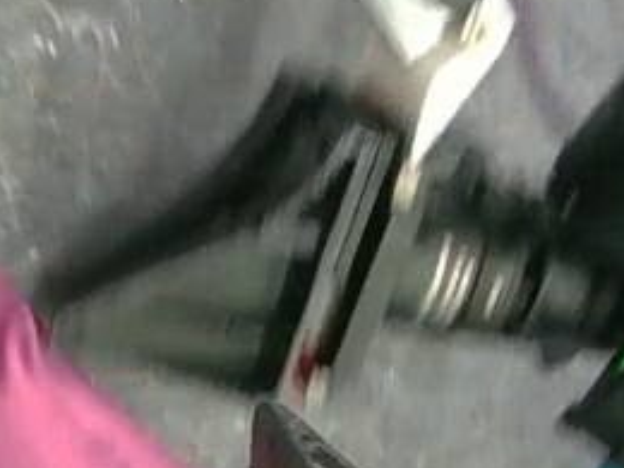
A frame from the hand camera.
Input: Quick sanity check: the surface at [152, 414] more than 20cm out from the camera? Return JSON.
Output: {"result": true}
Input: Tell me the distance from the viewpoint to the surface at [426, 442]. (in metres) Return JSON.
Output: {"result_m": 0.583}
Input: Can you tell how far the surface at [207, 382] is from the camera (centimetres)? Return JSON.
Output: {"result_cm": 35.8}
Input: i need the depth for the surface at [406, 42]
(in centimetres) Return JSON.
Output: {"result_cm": 32.3}
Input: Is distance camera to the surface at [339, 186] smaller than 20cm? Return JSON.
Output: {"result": false}
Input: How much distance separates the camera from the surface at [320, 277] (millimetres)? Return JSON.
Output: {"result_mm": 331}
